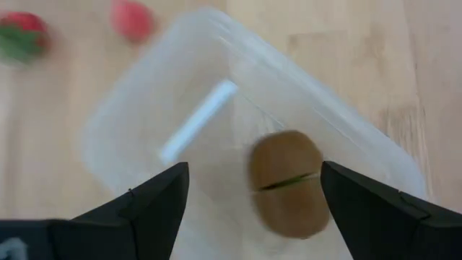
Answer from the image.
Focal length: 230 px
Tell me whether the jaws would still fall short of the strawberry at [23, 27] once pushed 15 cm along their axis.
no
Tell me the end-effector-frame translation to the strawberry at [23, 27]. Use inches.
7.1 in to the left, 2.7 in up, 4.3 in forward
